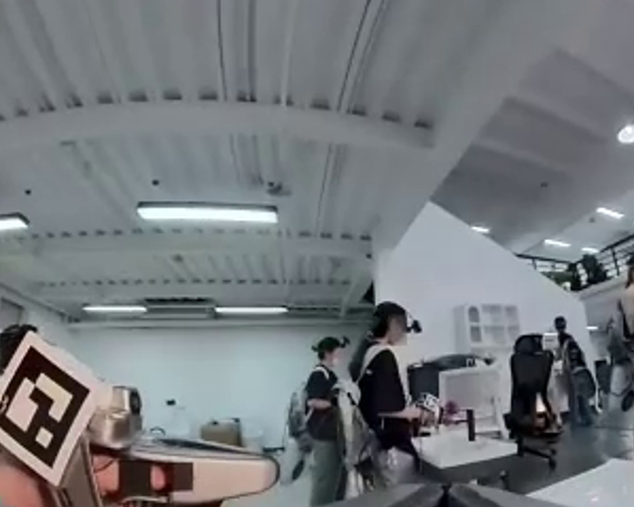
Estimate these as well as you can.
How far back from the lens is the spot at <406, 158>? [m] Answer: 2.590
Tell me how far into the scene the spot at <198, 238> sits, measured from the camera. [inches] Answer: 158.9
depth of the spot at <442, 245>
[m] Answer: 4.395
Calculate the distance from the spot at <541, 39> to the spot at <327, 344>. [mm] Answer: 2901
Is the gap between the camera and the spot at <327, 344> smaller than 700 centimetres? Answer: Yes
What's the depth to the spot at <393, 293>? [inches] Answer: 137.2
